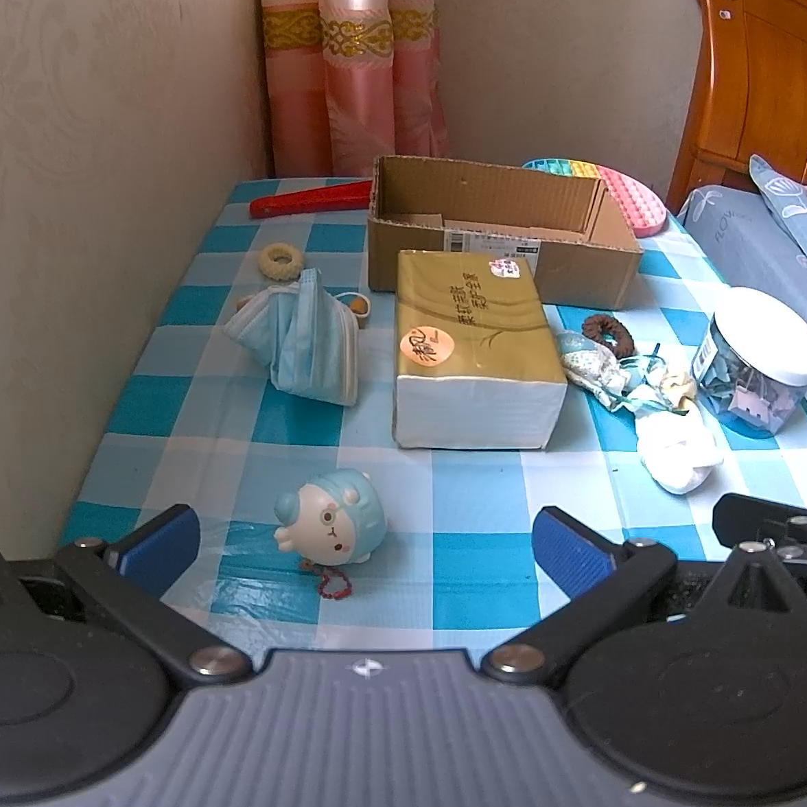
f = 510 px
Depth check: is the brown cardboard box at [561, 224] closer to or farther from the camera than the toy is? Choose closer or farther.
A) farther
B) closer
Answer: A
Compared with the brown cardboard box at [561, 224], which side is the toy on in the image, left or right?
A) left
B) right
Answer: A
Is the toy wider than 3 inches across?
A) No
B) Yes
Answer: A
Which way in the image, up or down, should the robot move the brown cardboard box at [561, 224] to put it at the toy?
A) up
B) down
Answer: B
